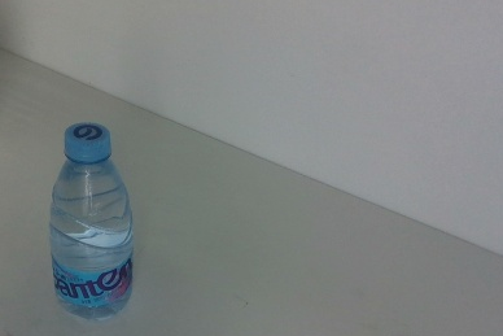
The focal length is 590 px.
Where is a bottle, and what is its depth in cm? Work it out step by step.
Position in the image: (91, 218)
Opposite edges: (51, 221), (131, 221)
Size in pixels = 131 - 51 = 80 px
Real size ≈ 5.8 cm
Depth = focal length × real size / size in pixels = 590 × 5.8 / 80 = 42.8 cm
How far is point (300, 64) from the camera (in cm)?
58.9
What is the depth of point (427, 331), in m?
0.49
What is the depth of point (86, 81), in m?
0.80
